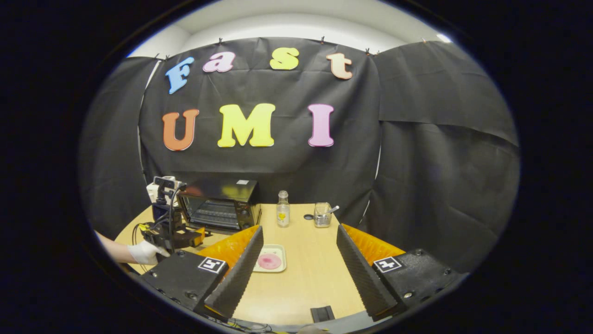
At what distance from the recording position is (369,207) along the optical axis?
1045mm

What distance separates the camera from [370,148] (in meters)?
0.934

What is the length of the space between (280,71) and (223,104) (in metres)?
0.433

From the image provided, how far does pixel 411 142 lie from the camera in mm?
667

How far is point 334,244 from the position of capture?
1.711ft

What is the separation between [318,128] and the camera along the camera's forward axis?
2.839ft

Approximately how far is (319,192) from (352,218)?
42.1 cm

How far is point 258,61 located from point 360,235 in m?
1.109

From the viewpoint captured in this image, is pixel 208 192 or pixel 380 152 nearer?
pixel 208 192

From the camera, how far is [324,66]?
30.10 inches

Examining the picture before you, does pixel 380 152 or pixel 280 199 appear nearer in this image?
pixel 280 199

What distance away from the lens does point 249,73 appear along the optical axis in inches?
28.37

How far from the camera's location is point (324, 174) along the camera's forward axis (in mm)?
943

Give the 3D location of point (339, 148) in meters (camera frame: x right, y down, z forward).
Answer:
(0.275, -0.163, 0.916)

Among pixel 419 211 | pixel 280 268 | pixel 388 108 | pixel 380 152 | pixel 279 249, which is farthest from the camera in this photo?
pixel 380 152

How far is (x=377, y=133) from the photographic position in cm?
91.6

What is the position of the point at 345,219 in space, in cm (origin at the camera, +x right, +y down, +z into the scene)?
(38.0, 42.6, 106.7)

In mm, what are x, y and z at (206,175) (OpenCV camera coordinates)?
(-567, 32, 815)

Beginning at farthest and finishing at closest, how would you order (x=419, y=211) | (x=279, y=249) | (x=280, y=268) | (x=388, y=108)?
(x=388, y=108)
(x=419, y=211)
(x=279, y=249)
(x=280, y=268)

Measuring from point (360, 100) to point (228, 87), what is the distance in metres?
0.885

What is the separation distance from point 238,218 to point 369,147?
3.039ft

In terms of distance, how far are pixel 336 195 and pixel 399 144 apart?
58.8cm

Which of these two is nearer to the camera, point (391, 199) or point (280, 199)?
point (280, 199)
